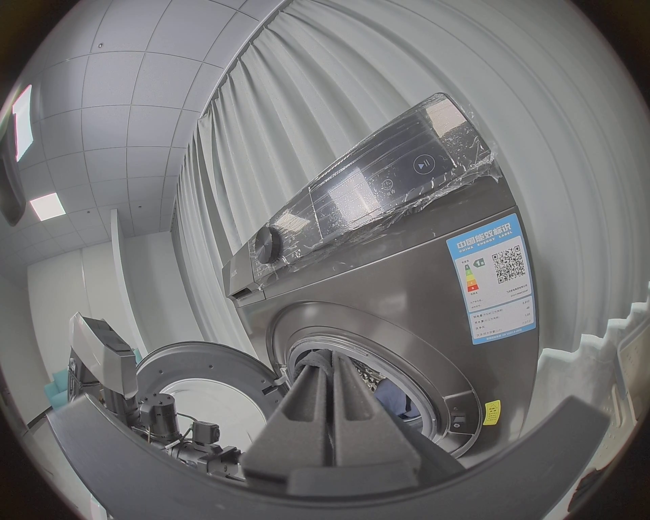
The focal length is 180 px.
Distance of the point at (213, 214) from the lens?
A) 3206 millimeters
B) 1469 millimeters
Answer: B) 1469 millimeters
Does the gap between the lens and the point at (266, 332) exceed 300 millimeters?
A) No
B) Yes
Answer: B) Yes
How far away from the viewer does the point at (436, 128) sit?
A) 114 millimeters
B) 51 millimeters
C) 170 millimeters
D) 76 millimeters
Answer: A) 114 millimeters
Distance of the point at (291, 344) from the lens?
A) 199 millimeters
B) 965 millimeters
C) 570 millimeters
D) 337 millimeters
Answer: D) 337 millimeters
